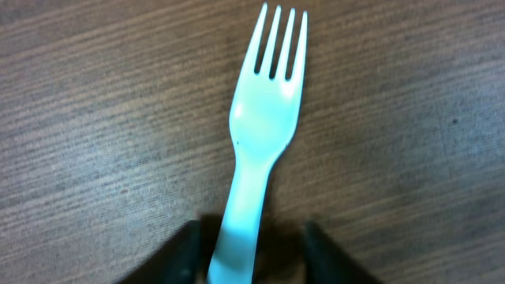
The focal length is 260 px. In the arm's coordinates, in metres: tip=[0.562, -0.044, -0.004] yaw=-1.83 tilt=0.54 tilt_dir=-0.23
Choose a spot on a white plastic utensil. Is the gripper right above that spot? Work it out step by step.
White plastic utensil: pixel (267, 99)
Spot straight below the gripper: (250, 232)
Gap right in the picture ~ 0.006 m
Gap up in the picture ~ 0.051 m
Picture right, in the arm's axes = (cos(yaw), sin(yaw)) = (cos(-1.83), sin(-1.83)) = (-0.256, -0.967)
Picture up, in the arm's axes = (-sin(yaw), cos(yaw)) = (0.967, -0.256)
Move = gap right * picture right + gap up * picture up = 0.006 * (-0.256, -0.967) + 0.051 * (0.967, -0.256) = (0.048, -0.019) m
New position = tip + move = (0.562, -0.044) + (0.048, -0.019) = (0.610, -0.063) m
Length of the move = sqrt(0.048**2 + (-0.019)**2) = 0.052 m
Lined up (within 0.02 m)? 0.052 >= 0.02, so no
